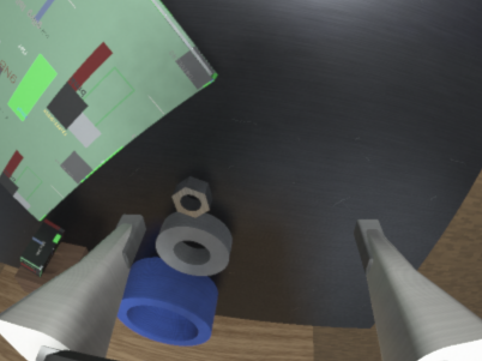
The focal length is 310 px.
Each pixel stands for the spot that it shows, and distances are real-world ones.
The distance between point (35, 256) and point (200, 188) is 0.184 m.
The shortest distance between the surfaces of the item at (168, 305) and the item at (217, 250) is 0.011 m.
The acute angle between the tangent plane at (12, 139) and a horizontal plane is 0 deg.
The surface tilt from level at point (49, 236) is 90 deg.
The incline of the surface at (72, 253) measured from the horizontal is 90 deg.
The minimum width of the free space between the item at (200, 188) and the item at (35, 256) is 0.148 m.
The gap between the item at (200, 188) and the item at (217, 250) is 0.006 m.
